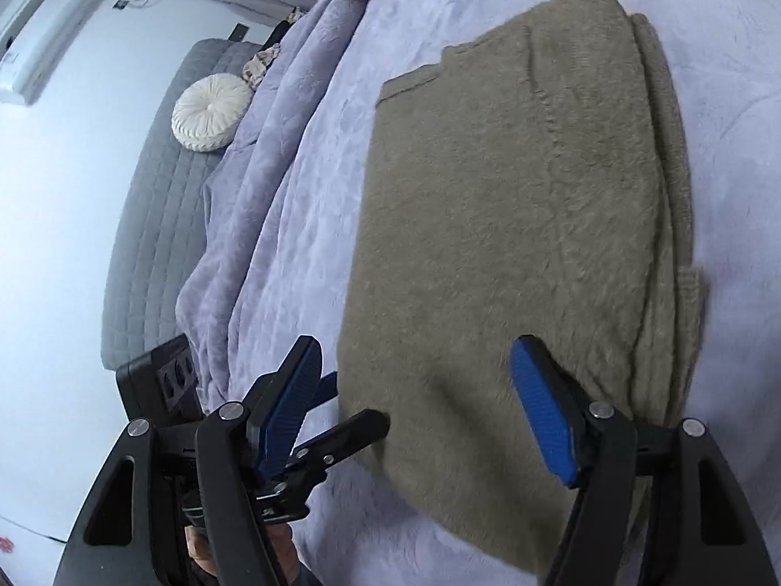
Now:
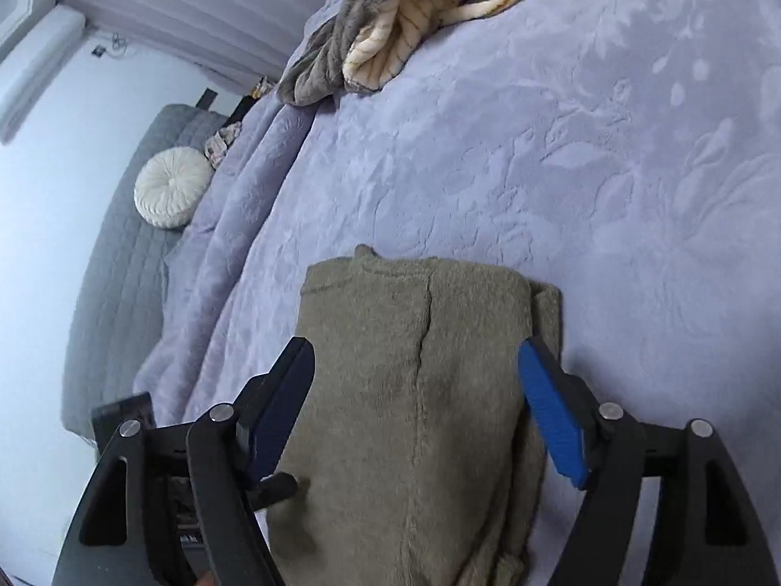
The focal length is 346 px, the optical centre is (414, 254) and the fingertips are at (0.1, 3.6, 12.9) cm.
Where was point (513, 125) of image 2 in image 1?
out of view
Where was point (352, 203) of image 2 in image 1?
[429, 29]
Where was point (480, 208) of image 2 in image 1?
out of view
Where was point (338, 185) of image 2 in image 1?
[408, 28]
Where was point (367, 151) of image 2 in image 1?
out of view
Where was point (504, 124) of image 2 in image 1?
out of view
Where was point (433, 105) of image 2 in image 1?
out of view
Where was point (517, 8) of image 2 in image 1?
out of view
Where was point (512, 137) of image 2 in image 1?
out of view
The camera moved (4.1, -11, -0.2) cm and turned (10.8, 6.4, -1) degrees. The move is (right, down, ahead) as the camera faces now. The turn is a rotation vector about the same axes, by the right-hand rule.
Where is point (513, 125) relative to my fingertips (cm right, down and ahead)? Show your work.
Same point in image 1: out of view, so can't triangulate
Depth by eye ≈ 18.5 cm
Right of the camera ≈ 5.7 cm
Down from the camera ≈ -7.5 cm
From the fingertips = (right, down, depth) - fingertips = (5.7, -7.5, 18.5) - (0.1, 3.6, 12.9) = (5.6, -11.1, 5.6) cm
Between the fingers? no
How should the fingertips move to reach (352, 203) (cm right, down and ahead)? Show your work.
Same point in image 1: (429, 29)
Lens distortion: too large to triangulate
Depth by eye ≈ 31.3 cm
Right of the camera = (x - centre x) · depth / focal length = (352 - 414) · 31.3 / 346 = -5.6 cm
Down from the camera = (y - centre y) · depth / focal length = (203 - 254) · 31.3 / 346 = -4.6 cm
From the fingertips = (right, down, depth) - fingertips = (-5.6, -4.6, 31.3) - (0.1, 3.6, 12.9) = (-5.7, -8.2, 18.4) cm
Between the fingers? no
